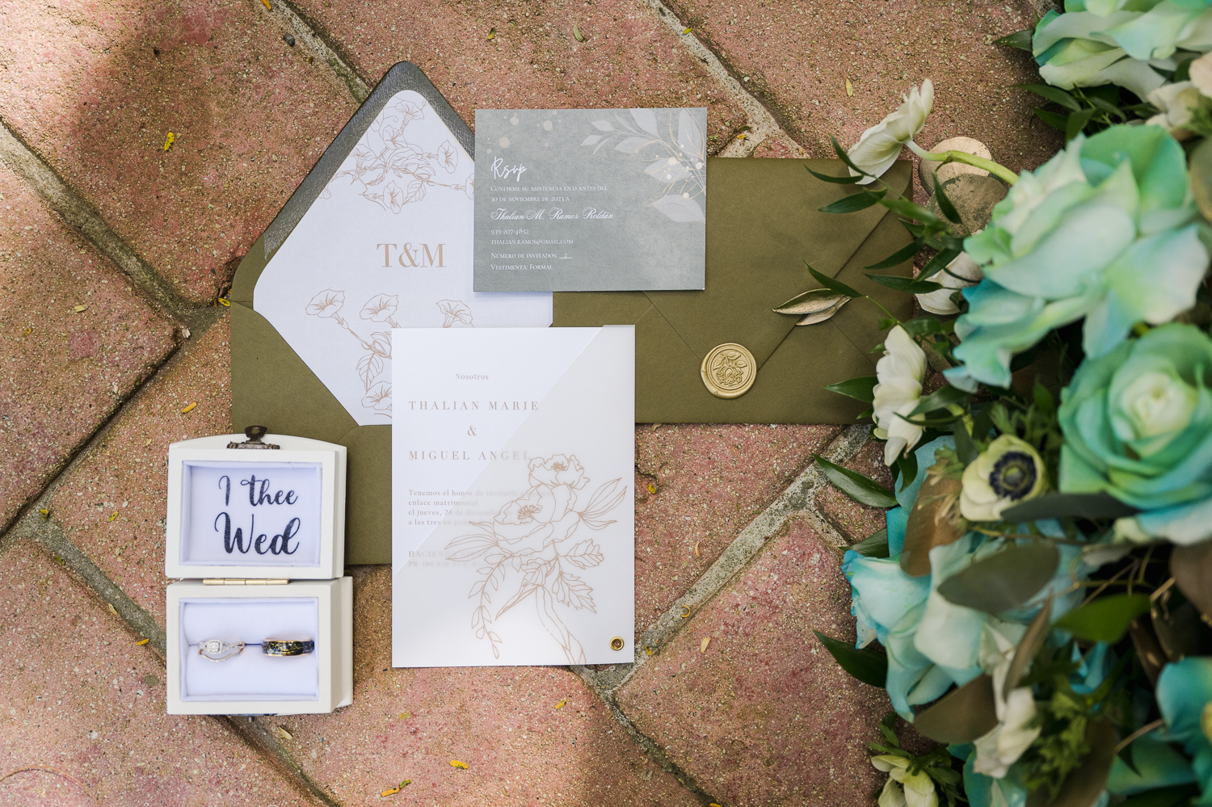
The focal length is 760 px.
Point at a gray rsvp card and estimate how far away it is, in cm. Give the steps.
Position in the image: (589, 200)
Edge pixels: (475, 203), (705, 195)
Apparent size = √((705 - 475)² + (203 - 195)²) = 230 px
Real size ≈ 12.2 cm
Depth = focal length × real size / apparent size = 760 × 12.2 / 230 = 40.3 cm
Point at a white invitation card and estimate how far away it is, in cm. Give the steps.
Position in the image: (513, 497)
Edge pixels: (508, 661), (518, 329)
Apparent size = √((518 - 508)² + (661 - 329)²) = 332 px
Real size ≈ 17.7 cm
Depth = focal length × real size / apparent size = 760 × 17.7 / 332 = 40.5 cm
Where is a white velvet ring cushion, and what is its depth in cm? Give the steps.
Position in the image: (251, 661)
Edge pixels: (181, 649), (330, 649)
Apparent size = 330 - 181 = 149 px
Real size ≈ 7.6 cm
Depth = focal length × real size / apparent size = 760 × 7.6 / 149 = 38.8 cm
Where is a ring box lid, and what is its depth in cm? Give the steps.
Position in the image: (256, 508)
Edge pixels: (169, 509), (344, 506)
Apparent size = √((344 - 169)² + (509 - 506)²) = 175 px
Real size ≈ 8.9 cm
Depth = focal length × real size / apparent size = 760 × 8.9 / 175 = 38.7 cm
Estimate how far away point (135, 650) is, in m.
0.409
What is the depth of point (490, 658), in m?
0.404
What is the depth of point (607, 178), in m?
0.402
